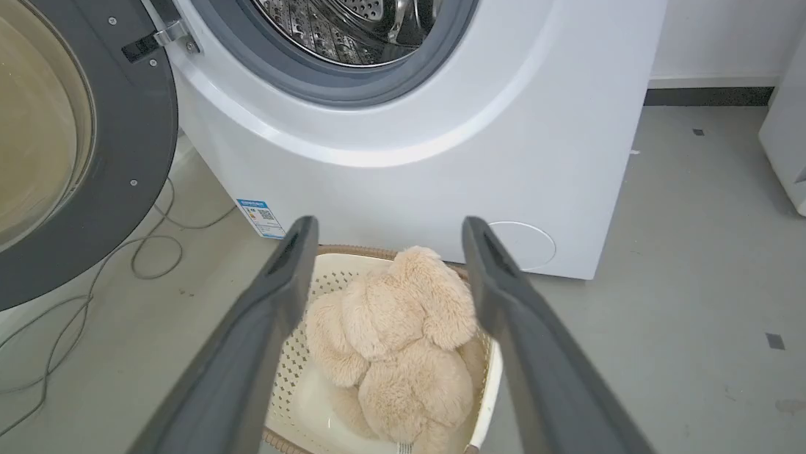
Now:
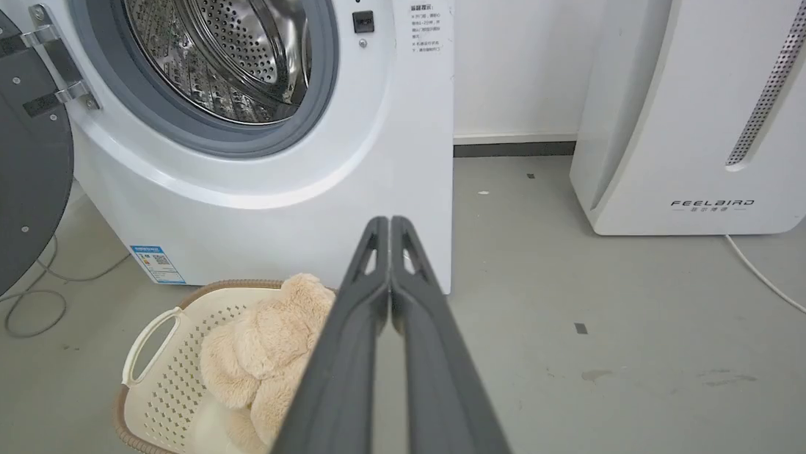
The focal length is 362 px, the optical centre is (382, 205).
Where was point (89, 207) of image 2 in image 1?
[197, 157]
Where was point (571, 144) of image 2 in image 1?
[764, 91]
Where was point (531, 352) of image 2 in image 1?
[703, 365]
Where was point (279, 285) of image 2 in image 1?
[392, 256]
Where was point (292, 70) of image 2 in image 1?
[400, 5]
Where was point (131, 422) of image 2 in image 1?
hidden
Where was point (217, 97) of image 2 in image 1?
[319, 39]
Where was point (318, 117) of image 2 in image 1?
[451, 50]
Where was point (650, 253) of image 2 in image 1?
out of view
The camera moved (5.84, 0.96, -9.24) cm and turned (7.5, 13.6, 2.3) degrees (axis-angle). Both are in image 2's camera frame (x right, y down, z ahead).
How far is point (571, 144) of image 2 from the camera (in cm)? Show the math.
In image 1: (764, 91)
Lens distortion: too large to triangulate
Depth by eye ~ 97.0 cm
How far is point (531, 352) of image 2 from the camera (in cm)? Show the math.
In image 1: (703, 365)
Lens distortion: too large to triangulate
Depth by eye ~ 57.9 cm
